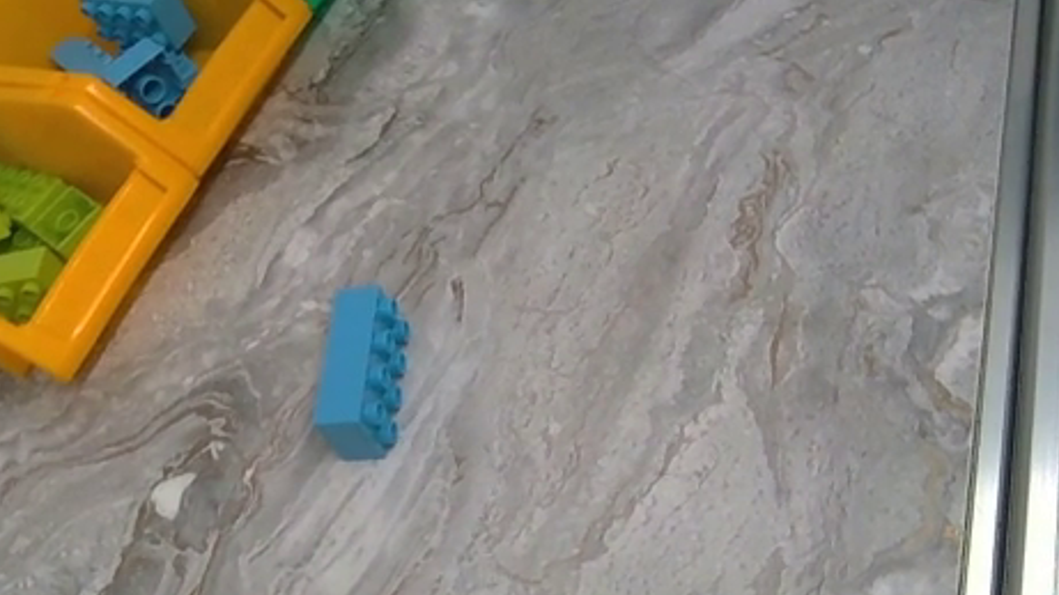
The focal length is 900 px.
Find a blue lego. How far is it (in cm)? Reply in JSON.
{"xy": [361, 371], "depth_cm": 34.7}
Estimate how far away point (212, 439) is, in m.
0.393
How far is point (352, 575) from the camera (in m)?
0.339
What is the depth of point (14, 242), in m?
0.468
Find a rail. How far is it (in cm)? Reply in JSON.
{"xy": [1048, 299], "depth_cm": 31.0}
